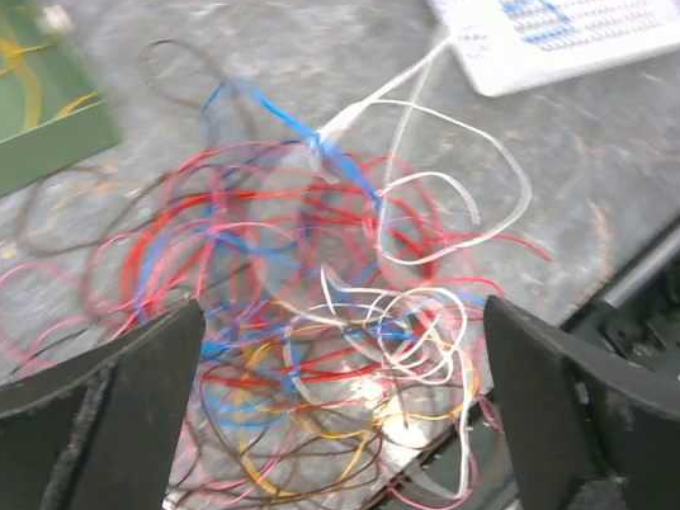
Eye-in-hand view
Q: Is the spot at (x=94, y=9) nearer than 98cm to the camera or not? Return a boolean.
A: True
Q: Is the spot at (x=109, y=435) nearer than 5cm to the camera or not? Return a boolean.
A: False
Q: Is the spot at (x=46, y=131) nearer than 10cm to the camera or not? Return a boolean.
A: False
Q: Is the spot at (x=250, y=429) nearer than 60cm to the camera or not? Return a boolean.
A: True
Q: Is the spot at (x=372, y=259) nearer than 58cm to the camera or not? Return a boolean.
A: True
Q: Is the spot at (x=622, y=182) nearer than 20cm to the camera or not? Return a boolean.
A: False
